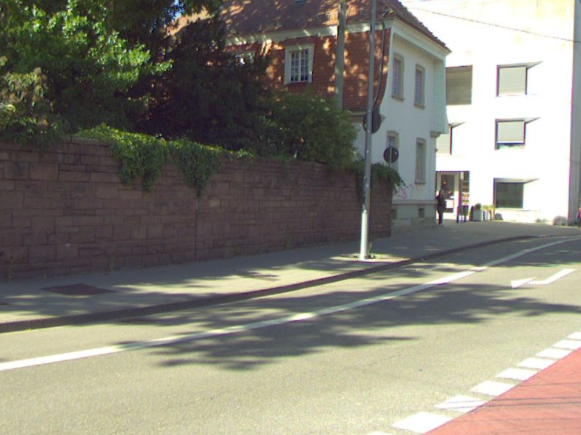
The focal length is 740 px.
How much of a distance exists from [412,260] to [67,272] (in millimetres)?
9820

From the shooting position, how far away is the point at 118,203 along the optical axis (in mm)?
13614

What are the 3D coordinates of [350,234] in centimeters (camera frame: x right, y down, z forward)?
(179, 52, 2418)

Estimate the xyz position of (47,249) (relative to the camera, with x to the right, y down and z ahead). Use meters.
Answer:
(-4.15, 0.54, 12.14)

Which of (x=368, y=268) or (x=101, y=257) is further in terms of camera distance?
(x=368, y=268)

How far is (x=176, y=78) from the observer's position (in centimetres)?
1856

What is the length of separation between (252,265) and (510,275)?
5.31 metres

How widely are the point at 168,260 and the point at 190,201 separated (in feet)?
4.46

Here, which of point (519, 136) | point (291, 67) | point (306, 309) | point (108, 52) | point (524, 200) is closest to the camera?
point (306, 309)

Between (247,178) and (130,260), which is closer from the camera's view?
(130,260)

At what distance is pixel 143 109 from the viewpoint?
1695 centimetres

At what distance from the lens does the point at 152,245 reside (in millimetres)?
14536

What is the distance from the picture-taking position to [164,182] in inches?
585

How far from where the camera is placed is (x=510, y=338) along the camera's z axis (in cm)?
899

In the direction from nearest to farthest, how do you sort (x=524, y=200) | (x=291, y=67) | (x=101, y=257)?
(x=101, y=257), (x=291, y=67), (x=524, y=200)

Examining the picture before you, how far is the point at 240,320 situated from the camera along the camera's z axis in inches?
382

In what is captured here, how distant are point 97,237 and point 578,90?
40.7 meters

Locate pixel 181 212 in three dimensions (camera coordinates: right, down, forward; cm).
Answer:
(-231, -10, 1538)

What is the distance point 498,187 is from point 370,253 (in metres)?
32.5

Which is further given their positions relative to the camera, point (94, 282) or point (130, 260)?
point (130, 260)

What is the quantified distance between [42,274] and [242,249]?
259 inches

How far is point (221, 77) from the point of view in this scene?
21072mm

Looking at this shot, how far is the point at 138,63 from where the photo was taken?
1768 centimetres
